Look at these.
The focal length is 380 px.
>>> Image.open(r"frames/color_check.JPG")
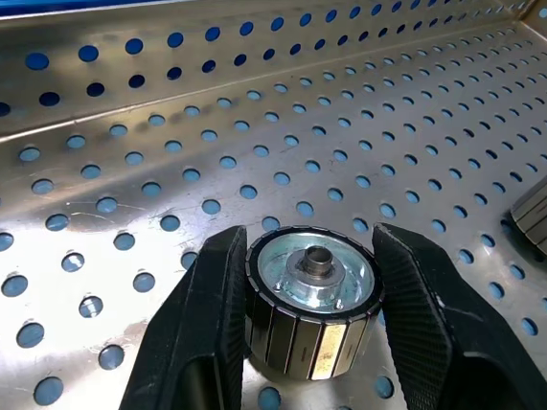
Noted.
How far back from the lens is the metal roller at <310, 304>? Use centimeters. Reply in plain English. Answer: 8.5 centimetres or so.
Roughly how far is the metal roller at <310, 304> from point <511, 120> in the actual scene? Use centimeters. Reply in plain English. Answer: Approximately 18.5 centimetres.
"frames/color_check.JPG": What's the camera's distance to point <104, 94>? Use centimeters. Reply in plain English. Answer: Point <104, 94> sits about 13.6 centimetres away.
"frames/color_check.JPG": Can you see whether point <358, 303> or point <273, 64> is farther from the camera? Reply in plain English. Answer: My answer is point <273, 64>.
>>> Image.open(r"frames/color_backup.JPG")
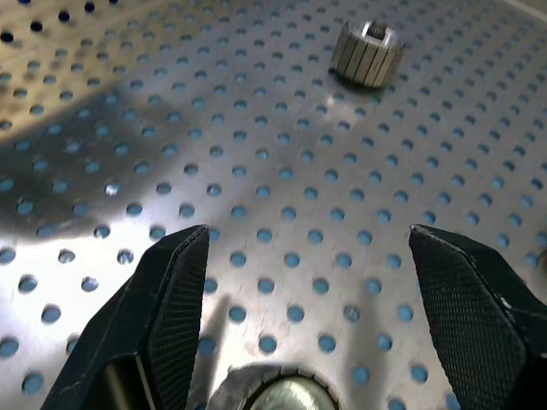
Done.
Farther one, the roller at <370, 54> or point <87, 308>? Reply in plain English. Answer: I'd go with the roller at <370, 54>.
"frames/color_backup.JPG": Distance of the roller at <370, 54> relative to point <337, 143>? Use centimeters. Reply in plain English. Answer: About 5.3 centimetres apart.
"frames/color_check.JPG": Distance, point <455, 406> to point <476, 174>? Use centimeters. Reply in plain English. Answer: It's about 13.4 centimetres.
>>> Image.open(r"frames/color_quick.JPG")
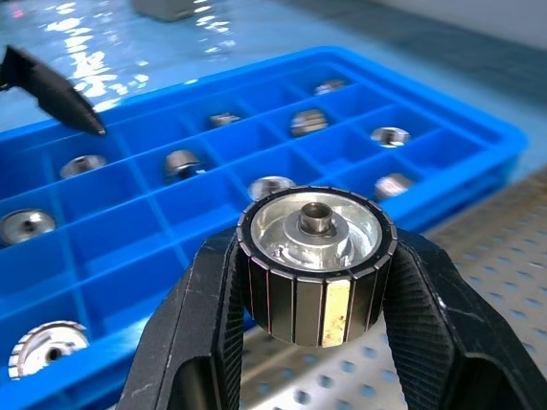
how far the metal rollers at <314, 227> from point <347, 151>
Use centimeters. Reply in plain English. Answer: I'd say 23.4 centimetres.
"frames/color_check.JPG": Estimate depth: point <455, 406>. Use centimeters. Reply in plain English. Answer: About 6.2 centimetres from the camera.
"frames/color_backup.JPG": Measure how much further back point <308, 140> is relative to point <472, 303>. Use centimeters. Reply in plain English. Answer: That's about 11.4 centimetres.
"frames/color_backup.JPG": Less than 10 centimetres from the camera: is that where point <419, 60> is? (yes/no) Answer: No.
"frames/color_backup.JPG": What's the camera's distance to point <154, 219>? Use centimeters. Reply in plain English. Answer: The depth is 15.1 centimetres.
